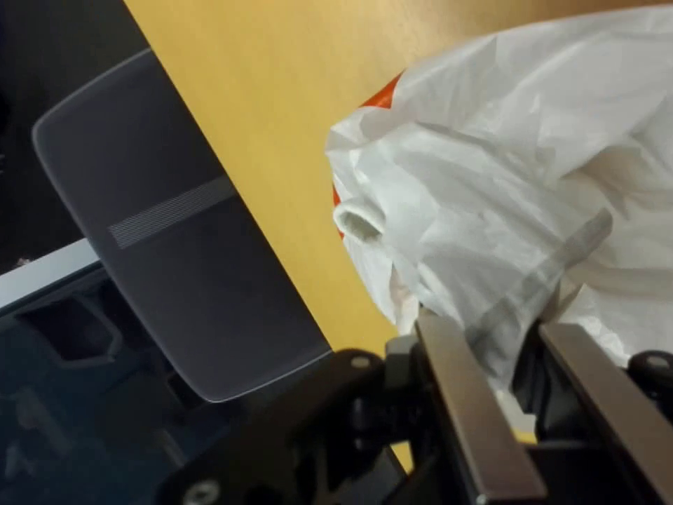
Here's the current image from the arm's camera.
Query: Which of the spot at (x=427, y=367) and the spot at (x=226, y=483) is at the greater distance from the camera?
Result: The spot at (x=427, y=367), it's more distant.
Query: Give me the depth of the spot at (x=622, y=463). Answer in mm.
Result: 83 mm or so.
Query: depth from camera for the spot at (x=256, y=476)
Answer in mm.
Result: 82 mm.
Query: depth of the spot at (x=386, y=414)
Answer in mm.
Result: 116 mm.
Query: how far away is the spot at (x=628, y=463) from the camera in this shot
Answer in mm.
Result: Maybe 81 mm.
